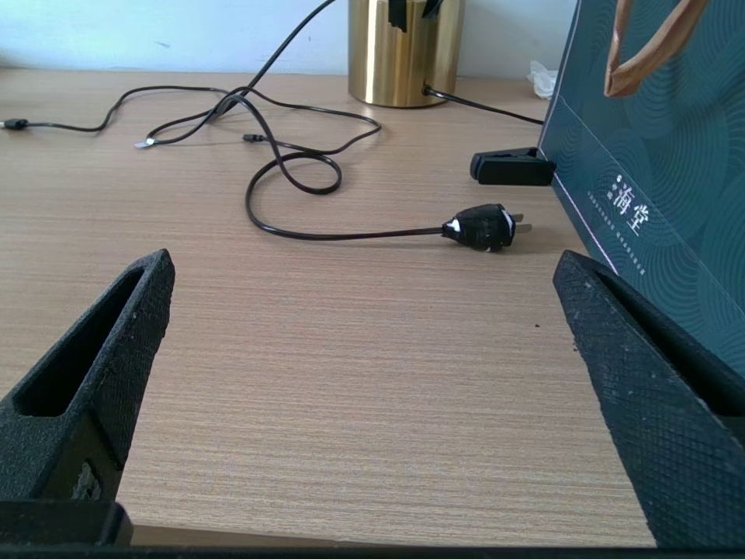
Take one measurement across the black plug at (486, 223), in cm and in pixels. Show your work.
Physical size ≈ 2.9 cm
Edge pixels: (486, 204), (486, 251)
Apparent size = 251 - 204 = 47 px
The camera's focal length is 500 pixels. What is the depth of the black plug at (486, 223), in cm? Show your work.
Depth = focal length · physical size / apparent size = 500 · 2.9 / 47 = 30.9 cm
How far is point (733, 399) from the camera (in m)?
0.075
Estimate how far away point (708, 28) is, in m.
0.211
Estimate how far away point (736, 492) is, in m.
0.066
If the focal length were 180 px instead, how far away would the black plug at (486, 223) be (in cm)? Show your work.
Depth = focal length · physical size / apparent size = 180 · 2.9 / 47 = 11.1 cm
